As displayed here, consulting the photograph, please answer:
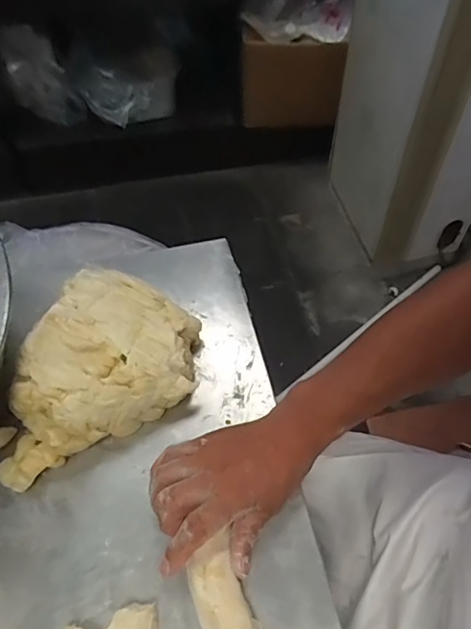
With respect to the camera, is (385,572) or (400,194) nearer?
(385,572)

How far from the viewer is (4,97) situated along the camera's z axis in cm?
182.5

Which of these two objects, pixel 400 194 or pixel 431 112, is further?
pixel 400 194

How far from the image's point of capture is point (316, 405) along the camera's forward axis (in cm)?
42.7

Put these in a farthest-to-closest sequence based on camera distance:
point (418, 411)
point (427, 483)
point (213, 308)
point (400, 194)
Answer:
1. point (400, 194)
2. point (418, 411)
3. point (213, 308)
4. point (427, 483)

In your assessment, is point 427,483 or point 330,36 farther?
point 330,36

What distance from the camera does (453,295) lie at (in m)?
0.398

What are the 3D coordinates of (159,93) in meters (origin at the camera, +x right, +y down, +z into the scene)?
(-0.241, -0.727, 1.773)

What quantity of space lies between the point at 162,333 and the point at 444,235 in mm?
1425

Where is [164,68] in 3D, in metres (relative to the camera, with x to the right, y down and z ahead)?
(-0.225, -0.816, 1.793)

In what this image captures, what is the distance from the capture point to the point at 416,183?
1.477 metres

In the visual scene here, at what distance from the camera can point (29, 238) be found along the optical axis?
43.70 inches

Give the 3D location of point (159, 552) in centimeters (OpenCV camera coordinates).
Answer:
(-6.6, 21.0, 42.3)

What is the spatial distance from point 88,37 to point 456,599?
1916 mm

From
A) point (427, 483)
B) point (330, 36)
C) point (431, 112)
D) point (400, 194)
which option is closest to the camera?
point (427, 483)

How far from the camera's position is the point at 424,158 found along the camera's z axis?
138.9 centimetres

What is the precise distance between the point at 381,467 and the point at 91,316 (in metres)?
0.348

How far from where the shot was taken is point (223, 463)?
0.406 m

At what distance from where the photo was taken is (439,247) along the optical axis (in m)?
1.676

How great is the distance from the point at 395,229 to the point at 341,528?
1294 mm

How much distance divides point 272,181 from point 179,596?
156.1cm

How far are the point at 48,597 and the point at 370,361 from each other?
1.093 ft

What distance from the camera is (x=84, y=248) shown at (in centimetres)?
106.2
